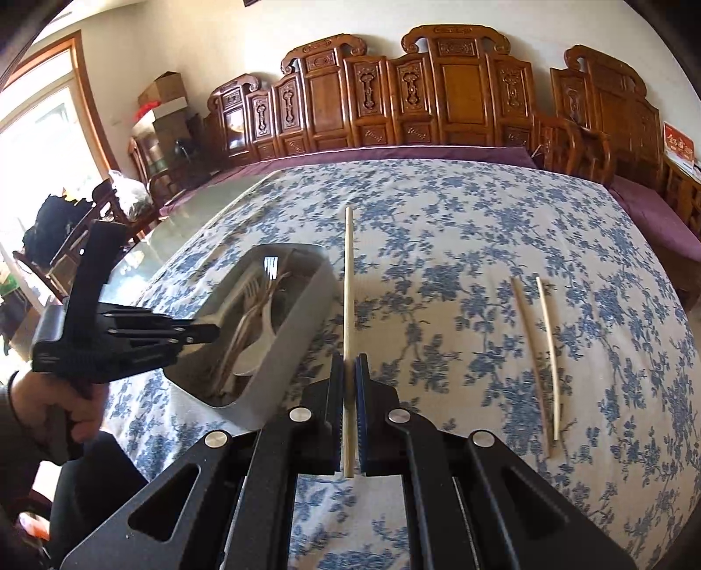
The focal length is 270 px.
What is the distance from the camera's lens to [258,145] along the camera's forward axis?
1.47 meters

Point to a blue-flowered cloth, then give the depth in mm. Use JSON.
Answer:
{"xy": [460, 228], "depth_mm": 363}

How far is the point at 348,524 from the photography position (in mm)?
146

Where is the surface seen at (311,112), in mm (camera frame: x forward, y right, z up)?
(1236, -205, 1015)

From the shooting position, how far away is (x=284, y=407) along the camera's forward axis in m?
0.23

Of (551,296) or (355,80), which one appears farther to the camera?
(355,80)

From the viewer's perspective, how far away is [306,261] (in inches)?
13.19

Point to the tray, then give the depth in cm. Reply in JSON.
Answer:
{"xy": [302, 316], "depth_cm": 25.4}

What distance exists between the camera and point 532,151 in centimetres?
86.1

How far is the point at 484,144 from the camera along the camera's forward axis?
989 mm

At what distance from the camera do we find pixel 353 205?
485 millimetres

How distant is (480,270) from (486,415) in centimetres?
18.2

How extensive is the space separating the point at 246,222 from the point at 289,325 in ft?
1.24

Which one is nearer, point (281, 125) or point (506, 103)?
point (506, 103)

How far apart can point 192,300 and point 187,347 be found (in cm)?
16.2

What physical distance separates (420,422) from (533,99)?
4.597ft

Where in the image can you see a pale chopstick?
(348, 272)

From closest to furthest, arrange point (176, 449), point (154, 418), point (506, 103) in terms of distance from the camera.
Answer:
point (176, 449), point (154, 418), point (506, 103)

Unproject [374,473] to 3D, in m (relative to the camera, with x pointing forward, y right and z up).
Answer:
(0.067, 0.008, -0.053)

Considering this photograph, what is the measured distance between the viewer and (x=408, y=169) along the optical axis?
1.889 feet
